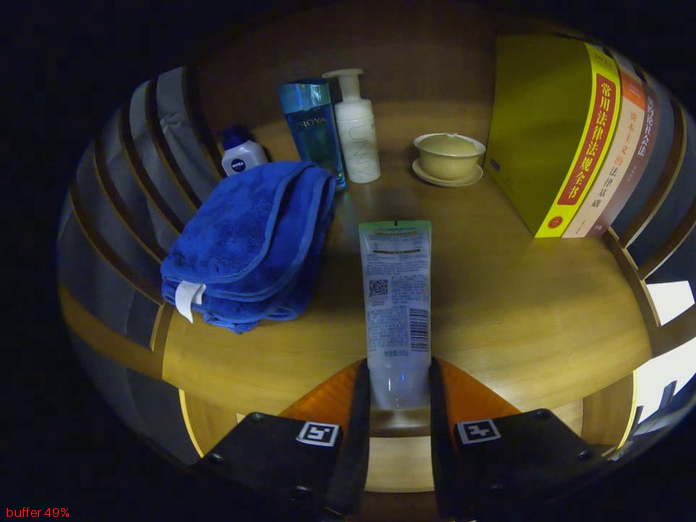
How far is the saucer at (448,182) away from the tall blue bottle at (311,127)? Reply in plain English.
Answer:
They're about 0.179 m apart.
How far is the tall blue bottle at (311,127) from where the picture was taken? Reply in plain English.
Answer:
Approximately 0.223 m.
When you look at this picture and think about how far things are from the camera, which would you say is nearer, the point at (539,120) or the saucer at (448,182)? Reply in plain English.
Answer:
The point at (539,120) is closer.
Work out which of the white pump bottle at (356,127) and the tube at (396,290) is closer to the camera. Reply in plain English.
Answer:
The tube is the nearer one.
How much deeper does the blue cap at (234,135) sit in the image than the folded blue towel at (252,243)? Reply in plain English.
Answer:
About 0.078 m further away.
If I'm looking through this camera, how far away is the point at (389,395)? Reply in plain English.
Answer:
It's about 0.106 m away.
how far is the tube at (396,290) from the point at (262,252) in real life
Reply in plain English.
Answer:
I get 0.110 m.
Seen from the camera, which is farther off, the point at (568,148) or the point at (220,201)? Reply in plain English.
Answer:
The point at (220,201) is further.
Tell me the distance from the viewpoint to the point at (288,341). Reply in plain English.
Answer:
Maybe 0.186 m.
